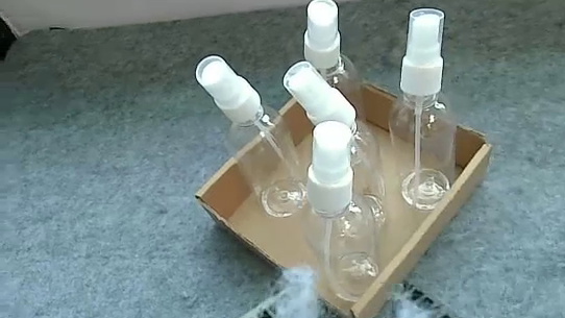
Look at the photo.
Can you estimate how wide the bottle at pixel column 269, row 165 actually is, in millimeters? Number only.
40
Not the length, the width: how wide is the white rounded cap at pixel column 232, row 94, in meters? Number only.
0.019
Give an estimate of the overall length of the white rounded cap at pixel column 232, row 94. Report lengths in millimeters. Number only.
45
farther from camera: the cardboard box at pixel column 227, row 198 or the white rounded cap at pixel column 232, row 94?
cardboard box
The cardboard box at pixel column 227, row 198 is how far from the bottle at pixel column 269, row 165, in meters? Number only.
0.057
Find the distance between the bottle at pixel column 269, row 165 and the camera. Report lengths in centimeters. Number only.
32.8
